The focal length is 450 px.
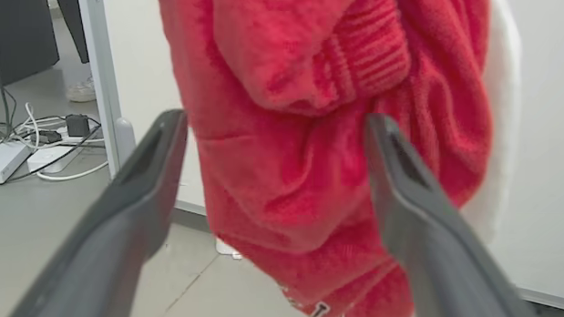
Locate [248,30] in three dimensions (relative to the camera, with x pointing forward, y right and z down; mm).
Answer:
(81, -6, -24)

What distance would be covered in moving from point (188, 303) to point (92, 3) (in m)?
0.55

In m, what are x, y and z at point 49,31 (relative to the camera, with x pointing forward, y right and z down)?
(2.033, -1.105, -0.599)

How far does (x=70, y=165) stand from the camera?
1223 millimetres

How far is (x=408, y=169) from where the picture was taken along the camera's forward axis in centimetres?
8.5

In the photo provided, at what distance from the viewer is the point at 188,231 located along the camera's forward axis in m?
0.95

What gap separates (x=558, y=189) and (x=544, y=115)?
0.11m

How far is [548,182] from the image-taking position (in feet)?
1.97

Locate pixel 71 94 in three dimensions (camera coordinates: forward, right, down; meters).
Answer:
(1.683, -0.812, -0.246)

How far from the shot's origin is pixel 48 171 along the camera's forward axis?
3.921 feet

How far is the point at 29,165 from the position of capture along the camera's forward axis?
47.24 inches

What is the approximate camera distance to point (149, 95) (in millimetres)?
824

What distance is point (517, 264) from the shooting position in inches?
26.48

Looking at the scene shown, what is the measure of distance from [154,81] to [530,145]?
24.21 inches

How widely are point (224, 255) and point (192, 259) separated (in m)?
0.06

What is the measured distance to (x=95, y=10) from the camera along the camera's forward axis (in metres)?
0.77
